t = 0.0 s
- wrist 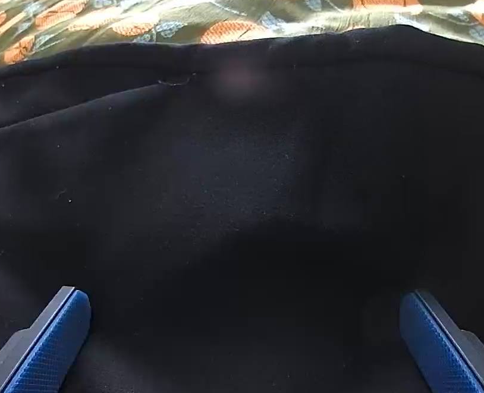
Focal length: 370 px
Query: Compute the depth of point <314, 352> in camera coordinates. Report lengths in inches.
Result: approximately 3.4 in
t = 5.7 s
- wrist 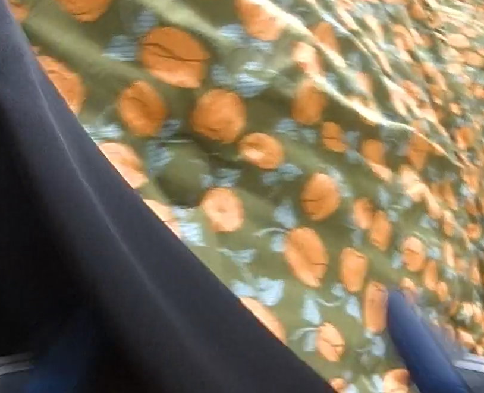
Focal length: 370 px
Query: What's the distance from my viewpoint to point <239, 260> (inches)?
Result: approximately 8.4 in
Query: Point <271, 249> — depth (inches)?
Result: approximately 9.3 in
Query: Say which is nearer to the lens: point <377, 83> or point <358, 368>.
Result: point <358, 368>
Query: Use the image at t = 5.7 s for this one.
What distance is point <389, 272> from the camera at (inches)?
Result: approximately 12.9 in
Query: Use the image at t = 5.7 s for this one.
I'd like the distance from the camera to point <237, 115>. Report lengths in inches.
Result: approximately 9.4 in
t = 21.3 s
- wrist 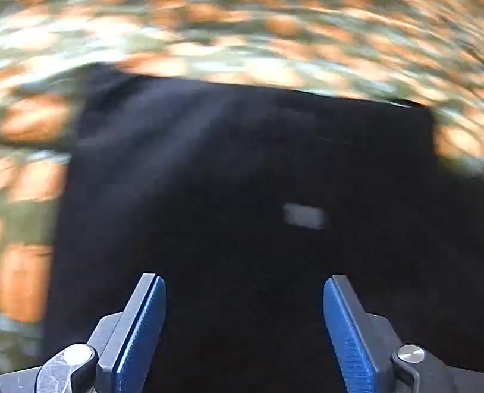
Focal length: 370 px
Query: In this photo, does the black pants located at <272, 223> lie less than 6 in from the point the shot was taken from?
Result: nope
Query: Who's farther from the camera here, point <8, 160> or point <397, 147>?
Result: point <397, 147>
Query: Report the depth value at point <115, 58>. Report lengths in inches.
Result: approximately 12.0 in
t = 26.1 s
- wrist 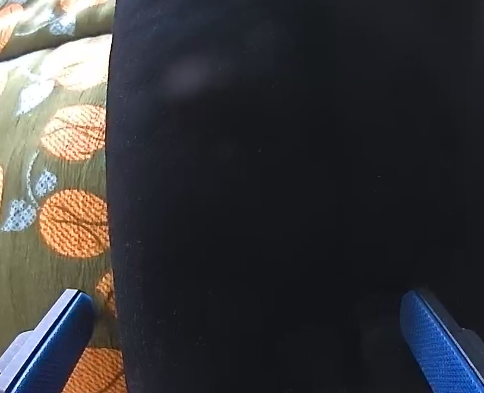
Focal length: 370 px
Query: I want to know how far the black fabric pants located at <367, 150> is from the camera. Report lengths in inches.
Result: approximately 4.0 in
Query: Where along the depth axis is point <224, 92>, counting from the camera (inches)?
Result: approximately 3.9 in
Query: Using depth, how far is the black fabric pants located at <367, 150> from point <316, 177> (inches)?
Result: approximately 0.7 in
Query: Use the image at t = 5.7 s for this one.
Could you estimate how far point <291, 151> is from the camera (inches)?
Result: approximately 10.5 in
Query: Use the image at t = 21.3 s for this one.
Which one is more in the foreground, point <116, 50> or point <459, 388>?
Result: point <459, 388>
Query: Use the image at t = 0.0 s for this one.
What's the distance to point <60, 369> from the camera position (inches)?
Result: approximately 3.1 in
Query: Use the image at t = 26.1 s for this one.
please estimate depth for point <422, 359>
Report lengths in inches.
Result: approximately 3.3 in
